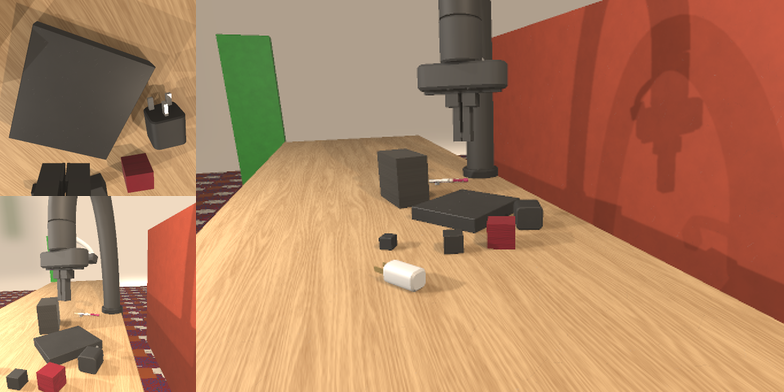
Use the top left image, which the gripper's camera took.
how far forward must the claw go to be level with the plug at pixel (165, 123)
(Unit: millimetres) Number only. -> 94
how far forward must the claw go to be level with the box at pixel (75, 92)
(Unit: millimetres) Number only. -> 102
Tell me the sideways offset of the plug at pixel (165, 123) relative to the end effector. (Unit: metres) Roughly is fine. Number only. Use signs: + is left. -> -0.10
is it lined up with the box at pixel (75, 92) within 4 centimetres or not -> yes
